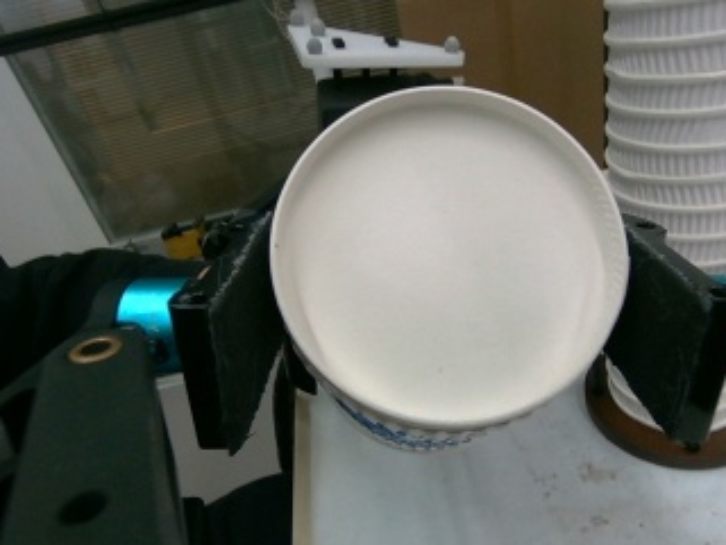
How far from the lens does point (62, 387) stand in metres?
0.065

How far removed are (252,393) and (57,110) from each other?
268.7 centimetres

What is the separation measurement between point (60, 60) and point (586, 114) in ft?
7.260

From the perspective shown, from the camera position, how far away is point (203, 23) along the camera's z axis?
2198 mm

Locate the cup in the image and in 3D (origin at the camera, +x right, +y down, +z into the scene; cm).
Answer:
(450, 248), at (1.6, -0.4, 9.0)

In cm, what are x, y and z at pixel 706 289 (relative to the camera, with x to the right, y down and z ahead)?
(5.3, 0.3, 7.2)

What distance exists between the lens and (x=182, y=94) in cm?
233.1

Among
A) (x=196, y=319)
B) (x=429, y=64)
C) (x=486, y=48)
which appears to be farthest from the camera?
(x=486, y=48)

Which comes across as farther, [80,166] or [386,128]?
[80,166]

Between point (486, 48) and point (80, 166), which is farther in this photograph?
point (80, 166)

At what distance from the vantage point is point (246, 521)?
418 mm

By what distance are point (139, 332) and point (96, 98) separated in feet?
8.601

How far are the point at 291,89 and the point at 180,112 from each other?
0.530 metres

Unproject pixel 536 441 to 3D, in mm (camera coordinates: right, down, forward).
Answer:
(114, 111, 314)

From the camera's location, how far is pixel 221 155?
2.495 m

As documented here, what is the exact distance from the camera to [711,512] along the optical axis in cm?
24.6

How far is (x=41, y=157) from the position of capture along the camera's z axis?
2.239 metres

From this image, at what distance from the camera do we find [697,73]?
19.0cm
